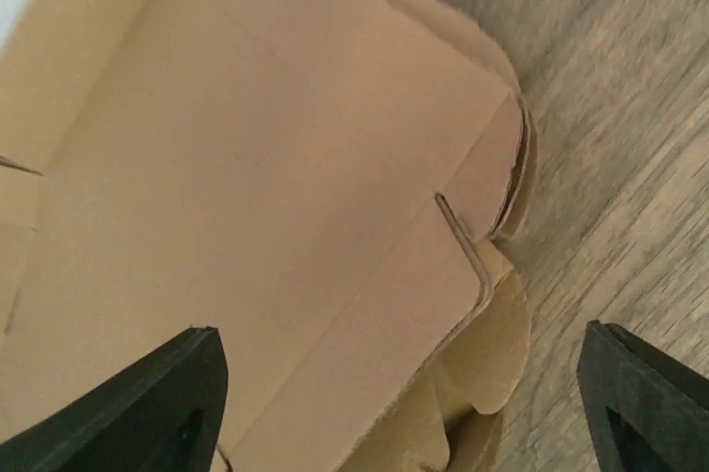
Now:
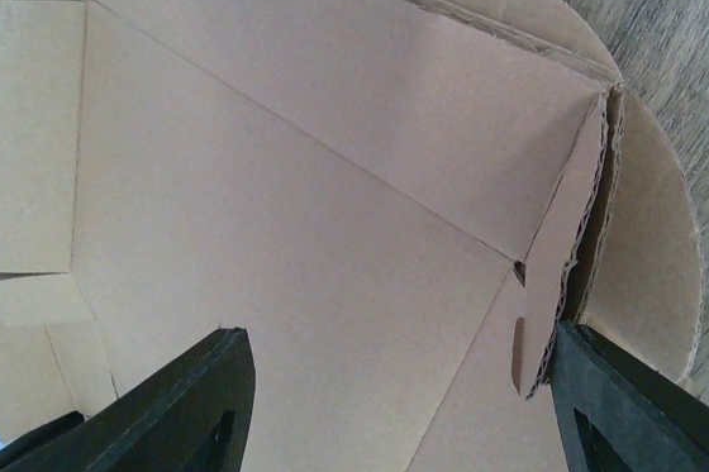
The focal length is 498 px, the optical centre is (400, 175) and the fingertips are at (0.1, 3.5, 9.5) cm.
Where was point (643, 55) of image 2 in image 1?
[534, 90]
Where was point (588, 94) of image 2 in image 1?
[502, 93]
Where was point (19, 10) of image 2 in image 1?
out of view
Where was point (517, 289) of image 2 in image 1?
[433, 211]
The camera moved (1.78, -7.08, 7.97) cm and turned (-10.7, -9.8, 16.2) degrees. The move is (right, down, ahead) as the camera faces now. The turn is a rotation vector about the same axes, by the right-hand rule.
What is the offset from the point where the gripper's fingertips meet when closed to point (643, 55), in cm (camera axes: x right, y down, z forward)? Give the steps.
Match in image 1: (534, 90)
Lens distortion: small
With the camera's turn undone = (534, 90) rotated by (10.7, 9.8, -16.2) degrees = (594, -70)
Shift in y = -70 - 55 = -125 px
Pixels from centre = -70 - 175 = -245 px
Depth = (focal length * move down - pixels from centre * move ahead) / shift = (498 * (-7.08) - (-245) * 7.97) / (-125) = (-3525.84 - (-1952.65)) / (-125) = -1573.19 / (-125) = 12.6 cm
Right of the camera = (x - centre x) * depth / focal length = (643 - 400) * 12.6 / 498 = 6.1 cm
Down from the camera = (y - centre y) * depth / focal length = (55 - 175) * 12.6 / 498 = -3.0 cm
Offset = (right, down, depth) - fingertips = (6.1, -3.0, 12.6) - (0.1, 3.5, 9.5) = (6.0, -6.5, 3.1) cm
Between the fingers? no
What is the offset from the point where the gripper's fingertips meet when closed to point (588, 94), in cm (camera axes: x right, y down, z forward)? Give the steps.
Match in image 1: (502, 93)
Lens distortion: small
With the camera's turn undone = (502, 93) rotated by (10.7, 9.8, -16.2) degrees = (558, -54)
Shift in y = -54 - 94 = -148 px
Pixels from centre = -54 - 175 = -229 px
Depth = (focal length * move down - pixels from centre * move ahead) / shift = (498 * (-7.08) - (-229) * 7.97) / (-148) = (-3525.84 - (-1825.13)) / (-148) = -1700.71 / (-148) = 11.5 cm
Right of the camera = (x - centre x) * depth / focal length = (588 - 400) * 11.5 / 498 = 4.3 cm
Down from the camera = (y - centre y) * depth / focal length = (94 - 175) * 11.5 / 498 = -1.9 cm
Offset = (right, down, depth) - fingertips = (4.3, -1.9, 11.5) - (0.1, 3.5, 9.5) = (4.2, -5.4, 2.0) cm
Between the fingers? no
